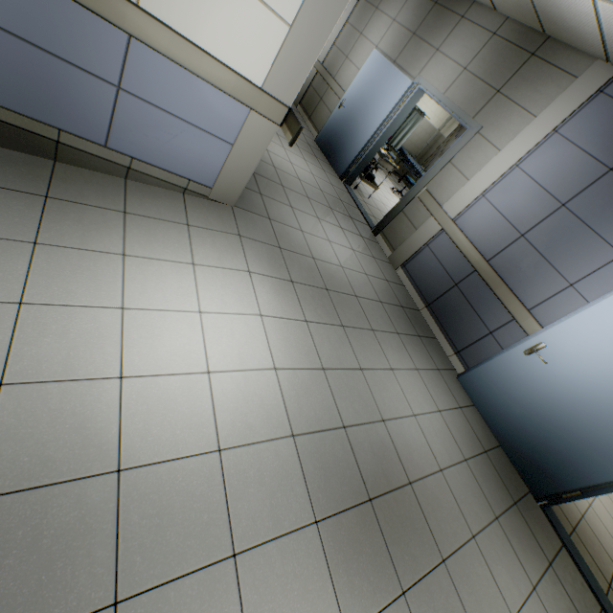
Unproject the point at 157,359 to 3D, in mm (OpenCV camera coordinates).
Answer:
(-944, 337, 1942)

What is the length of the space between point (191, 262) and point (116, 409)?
130 centimetres

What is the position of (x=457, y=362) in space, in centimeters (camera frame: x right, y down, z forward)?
(207, 77, 421)

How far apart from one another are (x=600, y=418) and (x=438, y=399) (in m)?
1.45

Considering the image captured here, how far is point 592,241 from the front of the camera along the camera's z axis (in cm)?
331

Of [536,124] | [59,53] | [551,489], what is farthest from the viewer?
[536,124]

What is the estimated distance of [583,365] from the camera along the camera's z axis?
3098 mm

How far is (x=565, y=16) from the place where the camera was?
3299 mm

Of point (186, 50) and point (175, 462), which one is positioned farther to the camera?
point (186, 50)

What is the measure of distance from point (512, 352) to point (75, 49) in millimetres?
4790

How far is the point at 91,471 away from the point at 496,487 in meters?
3.53

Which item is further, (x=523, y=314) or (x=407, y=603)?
(x=523, y=314)

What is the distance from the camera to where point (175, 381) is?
1.91 meters

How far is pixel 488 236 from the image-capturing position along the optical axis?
4129mm

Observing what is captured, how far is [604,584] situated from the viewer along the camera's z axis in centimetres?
318

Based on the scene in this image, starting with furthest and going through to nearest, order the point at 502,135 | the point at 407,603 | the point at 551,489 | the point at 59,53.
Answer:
the point at 502,135 > the point at 551,489 > the point at 59,53 > the point at 407,603

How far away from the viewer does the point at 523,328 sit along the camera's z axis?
3.65 metres

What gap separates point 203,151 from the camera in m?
2.85

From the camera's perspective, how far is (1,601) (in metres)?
1.12

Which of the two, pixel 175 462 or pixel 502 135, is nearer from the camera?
pixel 175 462

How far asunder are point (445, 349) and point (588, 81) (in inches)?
138

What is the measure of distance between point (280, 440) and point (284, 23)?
2.99 metres

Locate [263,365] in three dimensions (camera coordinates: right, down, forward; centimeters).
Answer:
(-32, 44, 230)
